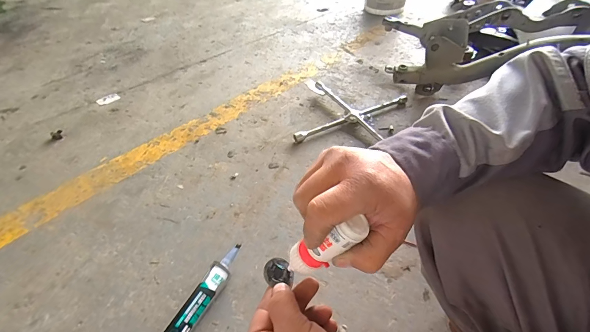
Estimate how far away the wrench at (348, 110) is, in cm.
105.3
